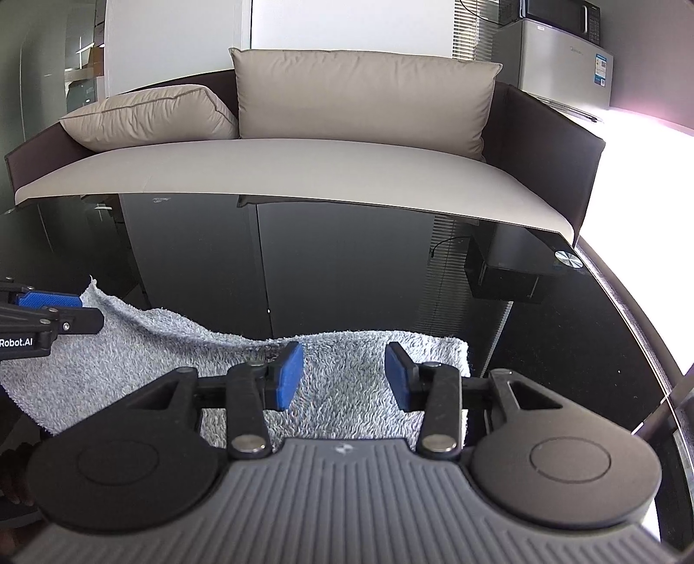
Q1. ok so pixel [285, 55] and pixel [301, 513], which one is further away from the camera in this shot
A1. pixel [285, 55]

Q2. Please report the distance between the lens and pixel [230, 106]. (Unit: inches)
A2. 46 in

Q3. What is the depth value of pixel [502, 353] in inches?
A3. 8 in

